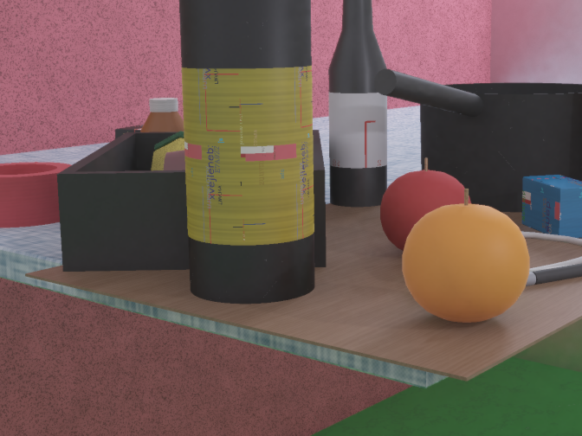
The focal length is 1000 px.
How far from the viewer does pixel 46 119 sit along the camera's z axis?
156.3cm

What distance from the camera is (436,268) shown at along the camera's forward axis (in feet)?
1.922

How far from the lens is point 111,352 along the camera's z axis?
1710mm

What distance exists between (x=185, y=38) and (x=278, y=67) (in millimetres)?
66

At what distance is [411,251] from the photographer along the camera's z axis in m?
0.603

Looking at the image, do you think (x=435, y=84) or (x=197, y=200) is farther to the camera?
(x=435, y=84)

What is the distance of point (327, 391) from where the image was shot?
2.173m

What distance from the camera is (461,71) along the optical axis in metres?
2.430

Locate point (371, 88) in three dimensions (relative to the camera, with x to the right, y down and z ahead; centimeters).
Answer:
(8.0, -12.9, 99.7)

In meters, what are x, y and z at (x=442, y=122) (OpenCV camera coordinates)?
(0.151, -0.096, 1.000)

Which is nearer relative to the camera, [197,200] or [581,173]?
[197,200]

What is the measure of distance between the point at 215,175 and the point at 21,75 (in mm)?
952

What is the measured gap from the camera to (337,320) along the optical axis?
0.626 meters

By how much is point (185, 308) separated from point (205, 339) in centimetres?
122.9

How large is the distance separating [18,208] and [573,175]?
53.4 cm

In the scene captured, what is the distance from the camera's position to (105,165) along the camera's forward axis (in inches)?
34.66

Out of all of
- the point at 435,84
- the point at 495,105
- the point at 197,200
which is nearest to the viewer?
the point at 197,200

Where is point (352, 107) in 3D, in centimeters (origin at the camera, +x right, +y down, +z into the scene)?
(6.1, -11.0, 99.9)

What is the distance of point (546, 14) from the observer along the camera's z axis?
2405 mm

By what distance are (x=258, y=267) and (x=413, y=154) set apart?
0.811 metres

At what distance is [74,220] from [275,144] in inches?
7.62

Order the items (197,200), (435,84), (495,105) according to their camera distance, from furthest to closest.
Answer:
(495,105) → (435,84) → (197,200)
